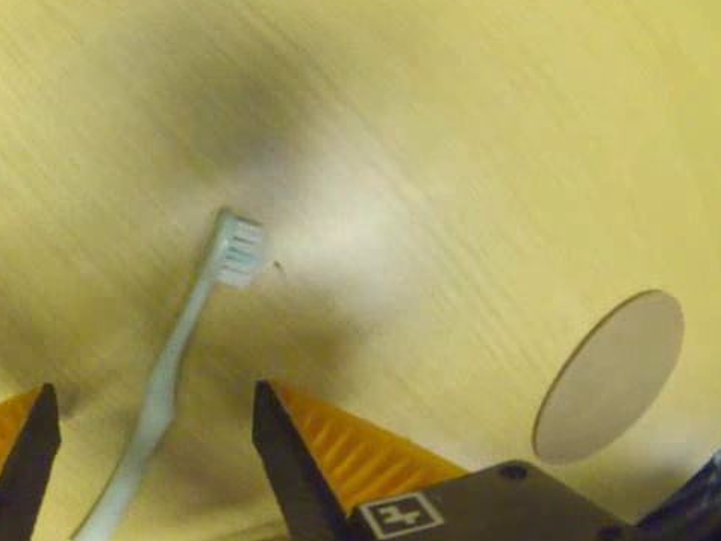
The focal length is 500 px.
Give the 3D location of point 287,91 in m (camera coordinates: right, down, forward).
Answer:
(-0.019, -0.058, 0.130)

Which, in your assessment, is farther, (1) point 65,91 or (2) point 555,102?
(2) point 555,102

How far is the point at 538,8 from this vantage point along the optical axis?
14.9 cm

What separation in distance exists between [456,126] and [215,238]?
8.5 centimetres

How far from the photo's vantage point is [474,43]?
144mm

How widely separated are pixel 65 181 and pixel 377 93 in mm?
100

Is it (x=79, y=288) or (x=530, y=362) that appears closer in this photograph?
(x=79, y=288)

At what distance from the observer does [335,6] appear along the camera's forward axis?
5.04 inches

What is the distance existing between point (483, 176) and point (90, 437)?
6.52 inches

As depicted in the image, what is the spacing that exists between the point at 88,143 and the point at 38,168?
1.9 cm

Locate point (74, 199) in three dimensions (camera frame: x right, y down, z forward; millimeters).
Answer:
(-82, -22, 121)

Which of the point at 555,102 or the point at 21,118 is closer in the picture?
the point at 21,118

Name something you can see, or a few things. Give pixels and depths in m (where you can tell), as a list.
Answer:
- toothbrush (168,376): 0.141 m
- round coaster (608,376)

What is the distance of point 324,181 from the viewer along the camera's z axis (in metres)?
0.14

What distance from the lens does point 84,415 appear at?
0.463 feet

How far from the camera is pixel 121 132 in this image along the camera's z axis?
0.12 m

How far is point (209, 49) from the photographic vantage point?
0.12 metres

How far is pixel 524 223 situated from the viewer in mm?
164
